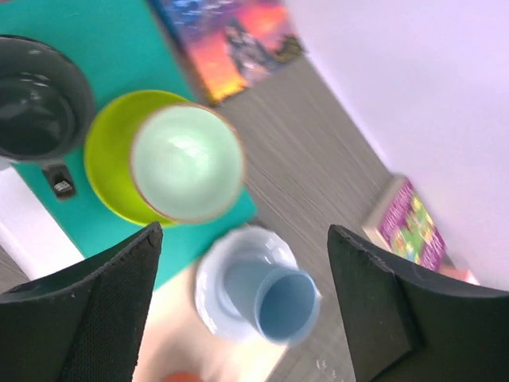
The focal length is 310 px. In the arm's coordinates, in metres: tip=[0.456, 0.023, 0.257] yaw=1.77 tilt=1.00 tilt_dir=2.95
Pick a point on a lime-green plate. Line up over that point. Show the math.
Lime-green plate: pixel (115, 125)
Spot straight below the gripper: (156, 214)
Gap right in the image ≈ -0.030 m
Gap up in the image ≈ 0.092 m
Image right, in the arm's axes = (cos(yaw), sin(yaw)) = (cos(1.77), sin(1.77)) = (-0.198, 0.980)
Image up, in the arm's axes = (-sin(yaw), cos(yaw)) = (-0.980, -0.198)
Move = gap right * image right + gap up * image up = -0.030 * (-0.198, 0.980) + 0.092 * (-0.980, -0.198) = (-0.084, -0.048) m
Goal = tip + move = (0.456, 0.023) + (-0.084, -0.048) = (0.372, -0.025) m
Length of the move = sqrt((-0.084)^2 + (-0.048)^2) = 0.097 m
Lined up before moving (within 0.02 m)? 0.097 >= 0.02, so no
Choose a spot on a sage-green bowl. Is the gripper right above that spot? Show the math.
Sage-green bowl: pixel (188, 162)
Spot straight below the gripper: (156, 214)
Gap right in the image ≈ 0.044 m
Gap up in the image ≈ 0.055 m
Image right, in the arm's axes = (cos(yaw), sin(yaw)) = (cos(1.77), sin(1.77)) = (-0.198, 0.980)
Image up, in the arm's axes = (-sin(yaw), cos(yaw)) = (-0.980, -0.198)
Move = gap right * image right + gap up * image up = 0.044 * (-0.198, 0.980) + 0.055 * (-0.980, -0.198) = (-0.063, 0.032) m
Goal = tip + move = (0.456, 0.023) + (-0.063, 0.032) = (0.393, 0.055) m
Length of the move = sqrt((-0.063)^2 + 0.032^2) = 0.071 m
Lined up (within 0.02 m)? 0.071 >= 0.02, so no
